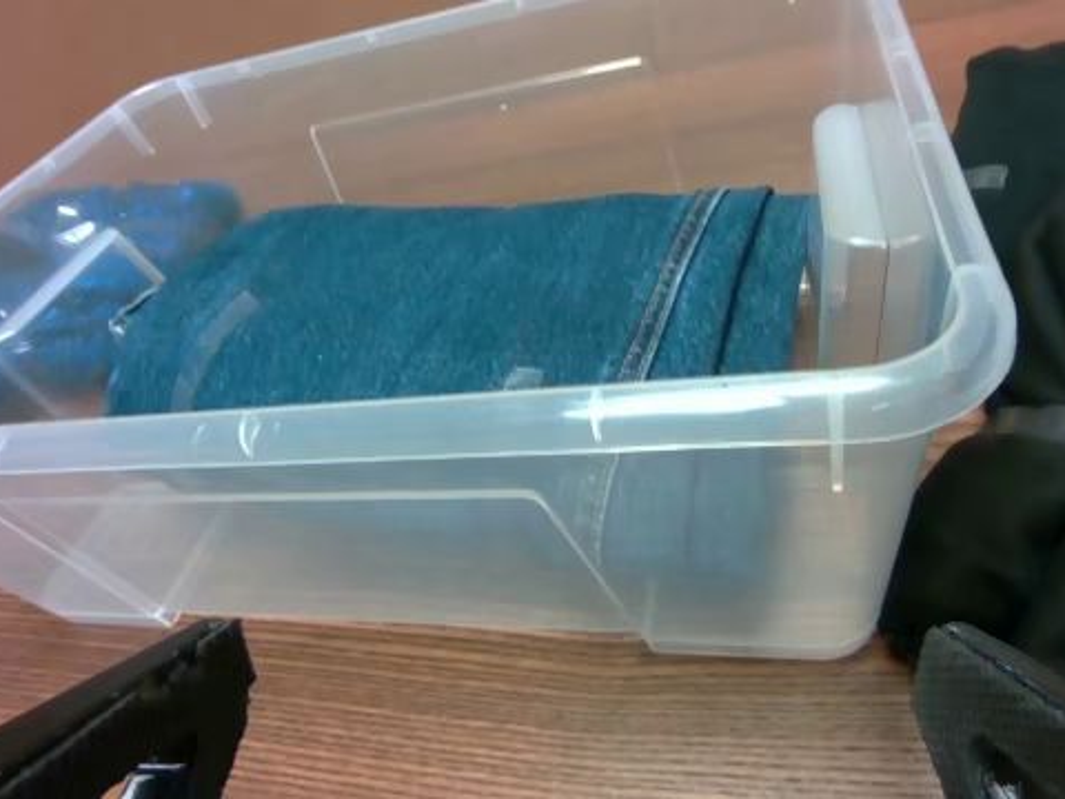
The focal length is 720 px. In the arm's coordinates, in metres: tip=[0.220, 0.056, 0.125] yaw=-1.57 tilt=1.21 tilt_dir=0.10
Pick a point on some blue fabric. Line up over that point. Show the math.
Blue fabric: at (18, 256)
Going straight down, the gripper lands: below the image
Gap right in the image ≈ -0.302 m
Gap up in the image ≈ 0.253 m
Image right, in the arm's axes = (cos(yaw), sin(yaw)) = (cos(-1.57), sin(-1.57)) = (0.001, -1.000)
Image up, in the arm's axes = (-sin(yaw), cos(yaw)) = (1.000, 0.001)
Move = gap right · image right + gap up · image up = -0.302 · (0.001, -1.000) + 0.253 · (1.000, 0.001) = (0.253, 0.302) m
New position = tip + move = (0.220, 0.056) + (0.253, 0.302) = (0.473, 0.358) m
Distance to move = √(0.253² + 0.302²) = 0.394 m
Lined up before moving (within 0.02 m)? 0.394 ≥ 0.02, so no
